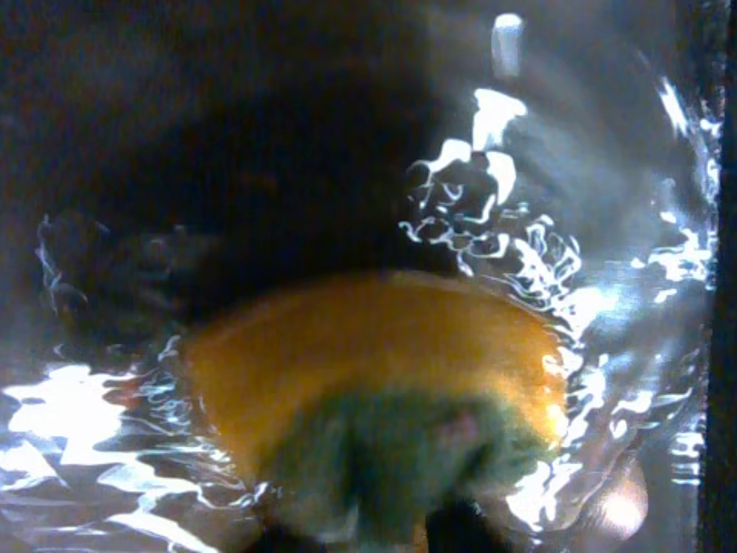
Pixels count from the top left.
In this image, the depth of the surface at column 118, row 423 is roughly 79 mm.
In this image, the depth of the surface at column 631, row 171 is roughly 70 mm.
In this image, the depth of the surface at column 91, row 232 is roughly 64 mm.
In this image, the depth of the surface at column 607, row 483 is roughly 107 mm.
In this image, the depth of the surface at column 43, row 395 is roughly 75 mm.
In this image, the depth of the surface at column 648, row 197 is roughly 72 mm.
